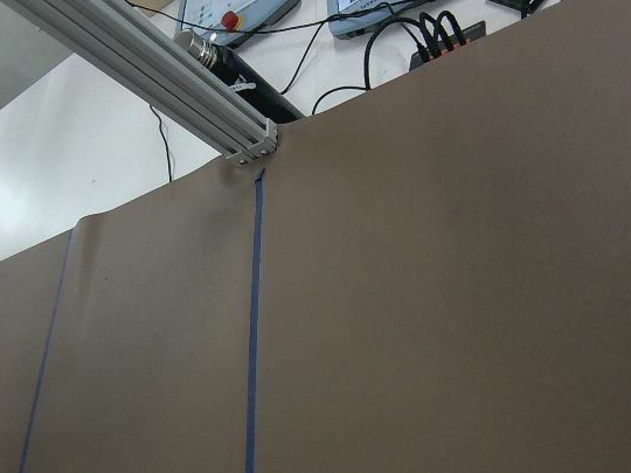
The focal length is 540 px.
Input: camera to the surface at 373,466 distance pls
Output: 0.419 m.
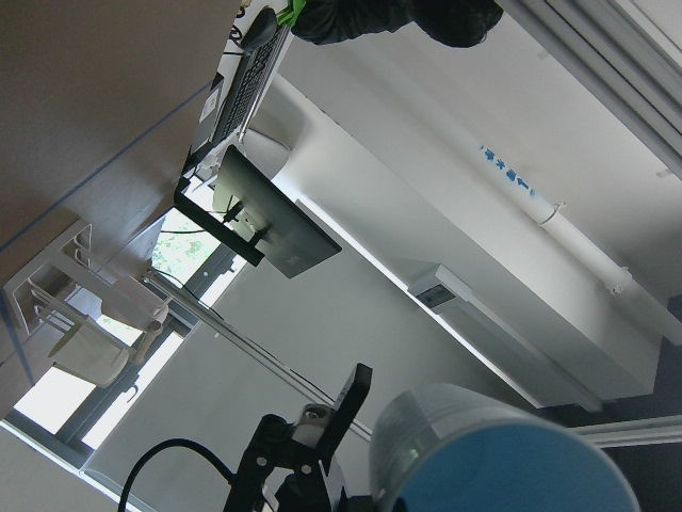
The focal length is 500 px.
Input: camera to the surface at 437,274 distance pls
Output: 2.707 m.
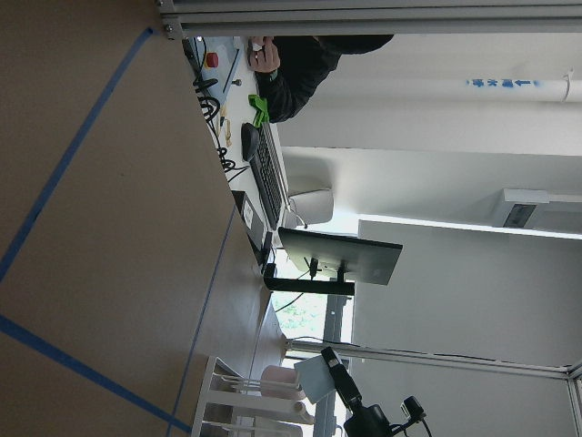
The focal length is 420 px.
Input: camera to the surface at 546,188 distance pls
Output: 2.441 m.
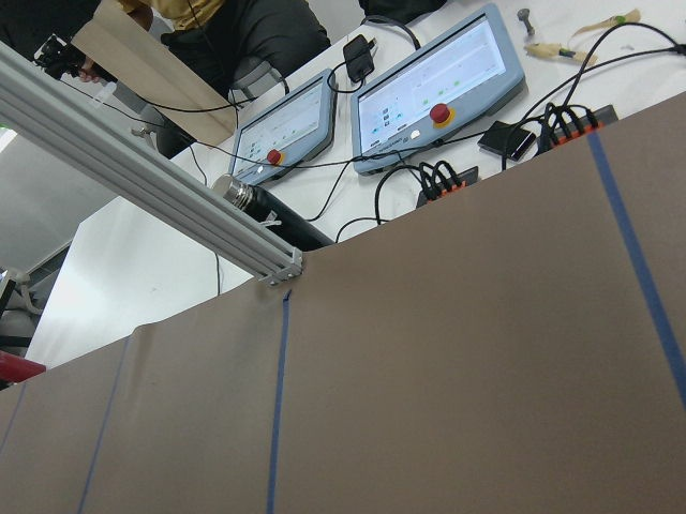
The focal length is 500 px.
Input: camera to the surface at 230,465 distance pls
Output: 0.581 m.
